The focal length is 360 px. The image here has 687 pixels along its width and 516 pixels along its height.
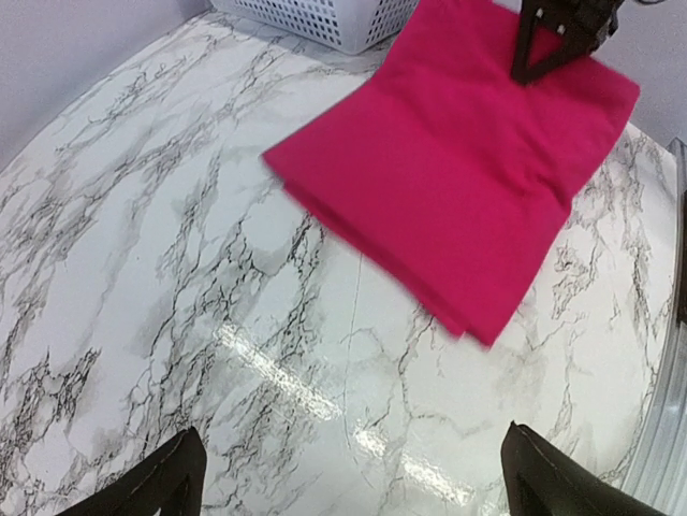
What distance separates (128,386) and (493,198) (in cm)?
31.2

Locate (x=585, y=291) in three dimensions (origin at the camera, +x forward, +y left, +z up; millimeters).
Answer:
(251, -191, -21)

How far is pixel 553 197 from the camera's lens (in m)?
0.27

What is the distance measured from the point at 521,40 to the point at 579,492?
298 mm

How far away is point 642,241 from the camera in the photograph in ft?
0.91

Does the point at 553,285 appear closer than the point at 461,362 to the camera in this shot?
No

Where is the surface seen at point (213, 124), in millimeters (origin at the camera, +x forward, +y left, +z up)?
(317, 133, 137)

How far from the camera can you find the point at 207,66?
363 millimetres

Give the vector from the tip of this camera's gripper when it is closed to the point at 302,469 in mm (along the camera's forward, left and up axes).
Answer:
(103, 30, -71)

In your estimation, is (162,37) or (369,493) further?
(162,37)

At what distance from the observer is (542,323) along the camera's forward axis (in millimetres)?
240

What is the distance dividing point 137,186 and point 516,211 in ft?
1.08

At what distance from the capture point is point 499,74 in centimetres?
25.9

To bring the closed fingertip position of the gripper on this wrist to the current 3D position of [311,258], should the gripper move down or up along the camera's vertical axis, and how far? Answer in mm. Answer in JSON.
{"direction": "up", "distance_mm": 58}

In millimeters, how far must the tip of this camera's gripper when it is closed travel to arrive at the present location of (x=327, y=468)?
127

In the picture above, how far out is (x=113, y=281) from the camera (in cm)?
24.5

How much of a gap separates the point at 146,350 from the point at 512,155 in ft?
1.05

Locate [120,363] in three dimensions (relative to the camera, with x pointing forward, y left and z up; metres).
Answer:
(0.218, 0.165, -0.071)

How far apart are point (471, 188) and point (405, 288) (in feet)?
0.34

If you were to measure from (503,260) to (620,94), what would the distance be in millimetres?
167

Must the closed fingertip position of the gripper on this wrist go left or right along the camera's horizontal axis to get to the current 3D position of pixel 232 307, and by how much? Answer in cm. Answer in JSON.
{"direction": "left", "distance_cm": 8.2}

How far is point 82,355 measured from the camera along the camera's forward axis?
0.714ft

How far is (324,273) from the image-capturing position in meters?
0.25

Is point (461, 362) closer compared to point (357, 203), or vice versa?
point (461, 362)

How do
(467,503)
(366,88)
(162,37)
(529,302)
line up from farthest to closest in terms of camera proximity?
(162,37)
(366,88)
(529,302)
(467,503)

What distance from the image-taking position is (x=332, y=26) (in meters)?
0.33

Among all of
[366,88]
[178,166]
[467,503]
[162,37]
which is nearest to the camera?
[467,503]
